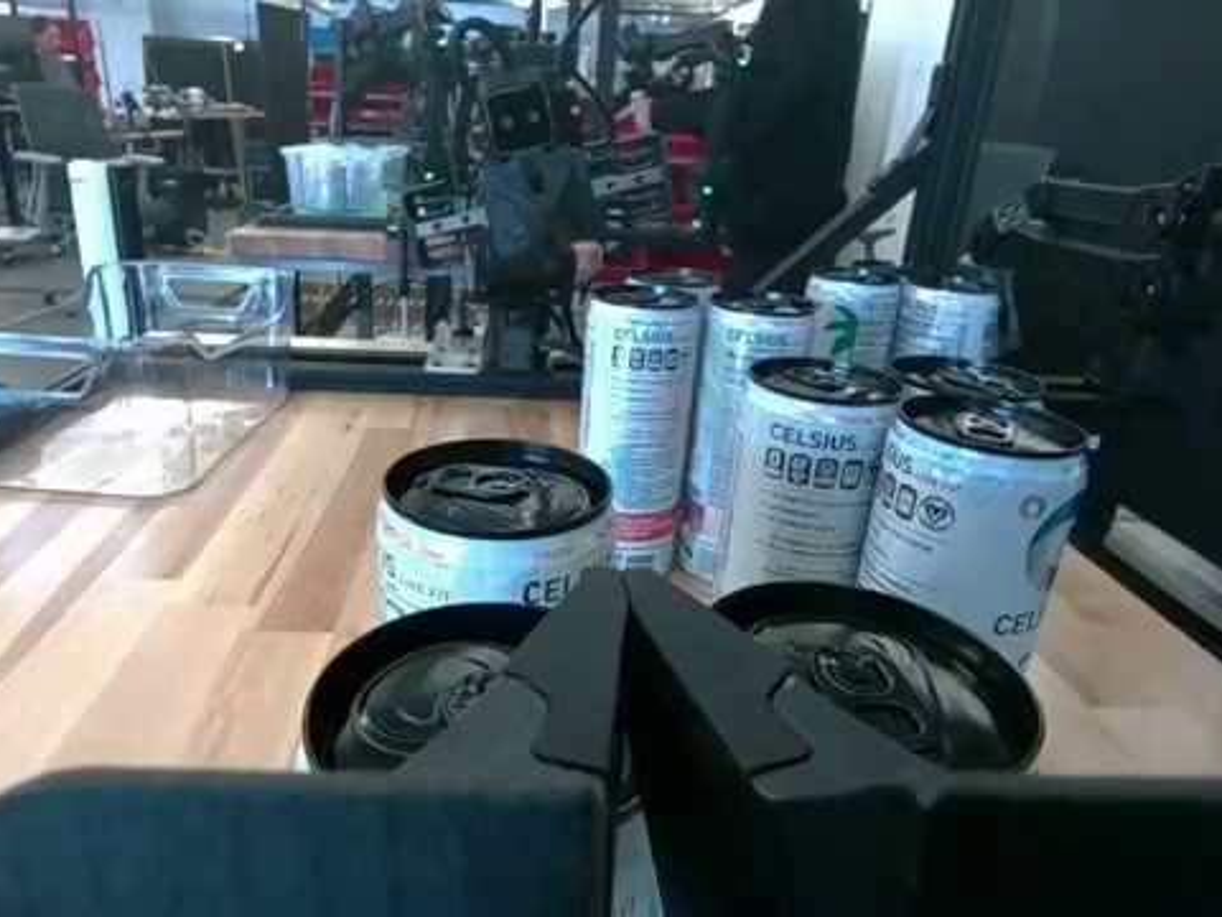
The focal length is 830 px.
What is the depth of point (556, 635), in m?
0.083
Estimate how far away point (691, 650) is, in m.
0.080
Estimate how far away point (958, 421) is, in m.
0.260
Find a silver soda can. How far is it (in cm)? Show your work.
Pixel: (642, 327)
Edges: (582, 421), (689, 433)
Apparent size = sqrt((689 - 582)^2 + (433 - 421)^2) = 108 px
Physical size: about 5.4 cm
Depth = focal length * physical size / apparent size = 830 * 5.4 / 108 = 41.5 cm
